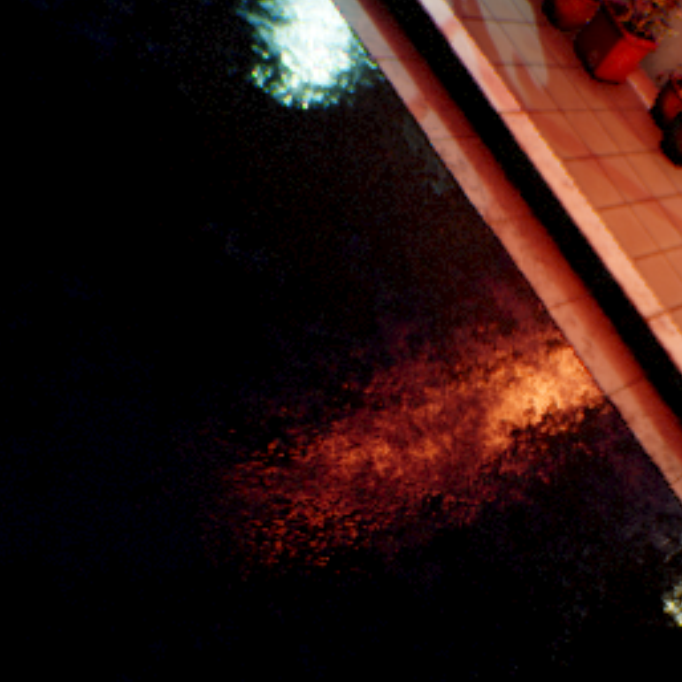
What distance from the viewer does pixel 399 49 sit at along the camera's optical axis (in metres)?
5.09

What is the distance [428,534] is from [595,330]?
1.84 metres

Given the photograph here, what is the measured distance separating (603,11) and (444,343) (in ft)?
9.54

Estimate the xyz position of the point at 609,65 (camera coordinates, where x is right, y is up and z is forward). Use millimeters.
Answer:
(1723, 1684, 5572)

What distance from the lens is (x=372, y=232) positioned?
13.3 ft

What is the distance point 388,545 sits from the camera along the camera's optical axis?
119 inches

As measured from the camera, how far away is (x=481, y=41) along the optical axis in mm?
5210

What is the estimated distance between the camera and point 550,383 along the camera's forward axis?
4.03 meters

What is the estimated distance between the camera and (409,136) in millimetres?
4666

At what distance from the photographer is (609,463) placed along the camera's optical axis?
388cm

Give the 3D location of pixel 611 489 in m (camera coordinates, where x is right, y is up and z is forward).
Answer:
(1.27, -0.70, 3.78)

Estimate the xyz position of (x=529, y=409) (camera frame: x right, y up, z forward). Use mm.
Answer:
(879, -330, 3836)

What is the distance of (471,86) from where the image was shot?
4.92m

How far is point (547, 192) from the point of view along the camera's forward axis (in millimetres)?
4665

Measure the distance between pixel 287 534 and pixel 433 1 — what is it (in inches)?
137
